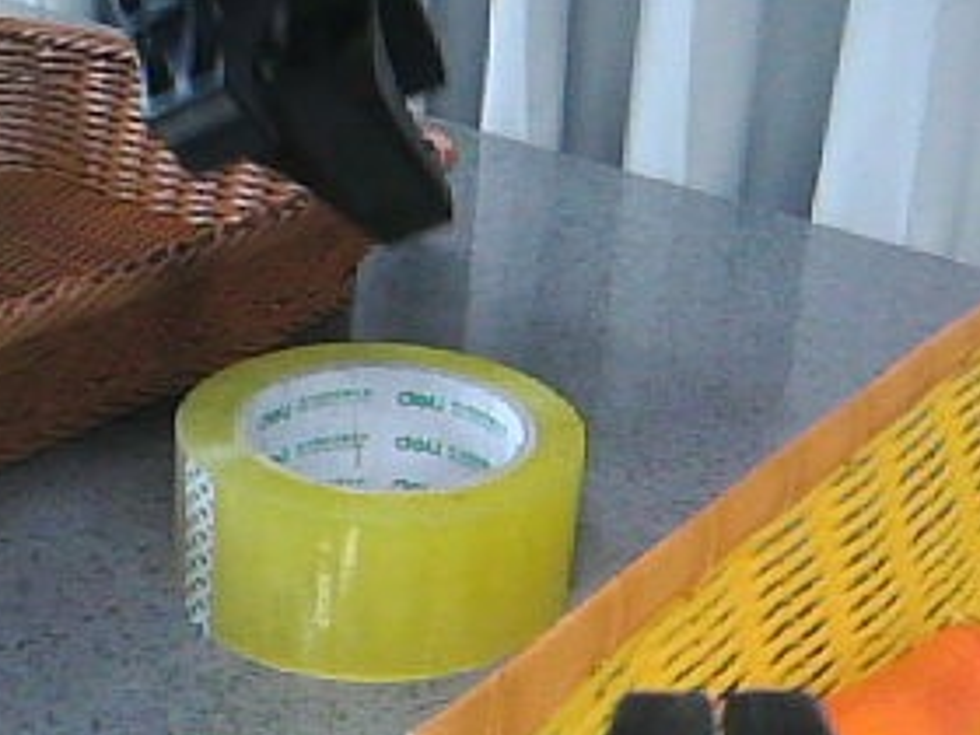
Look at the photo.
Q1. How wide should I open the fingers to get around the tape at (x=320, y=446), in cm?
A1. Just about 10.3 centimeters.

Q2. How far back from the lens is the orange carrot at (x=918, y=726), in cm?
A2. Looks like 38.1 centimeters.

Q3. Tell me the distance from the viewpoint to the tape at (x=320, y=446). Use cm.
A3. 51.0 centimeters or so.

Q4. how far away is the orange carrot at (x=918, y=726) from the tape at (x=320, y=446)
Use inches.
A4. 8.5 inches or so.

